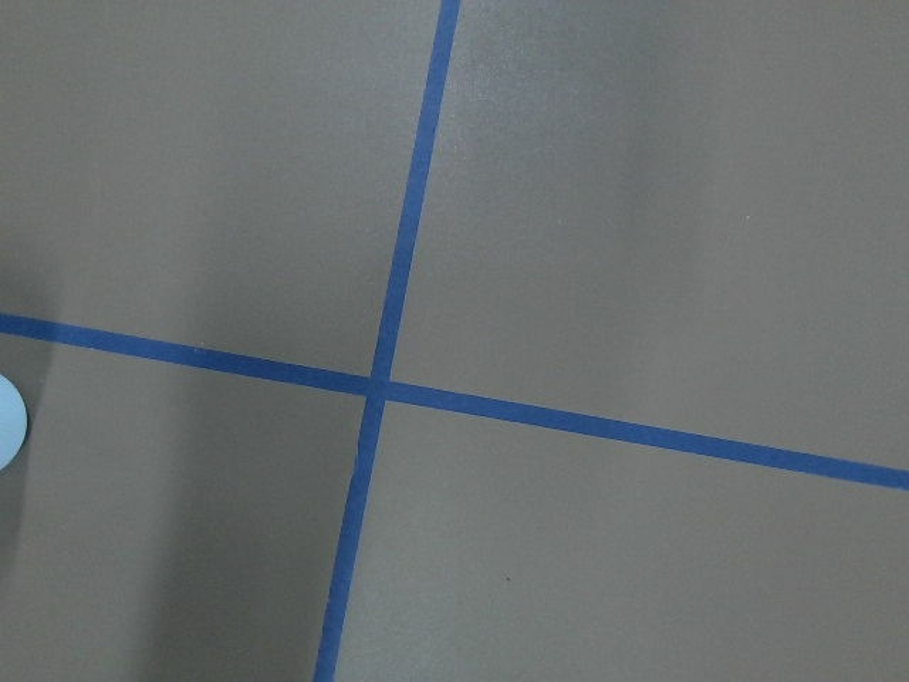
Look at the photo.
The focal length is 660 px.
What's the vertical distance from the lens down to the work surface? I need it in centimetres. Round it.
34 cm
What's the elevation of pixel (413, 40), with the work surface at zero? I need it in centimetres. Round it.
0 cm
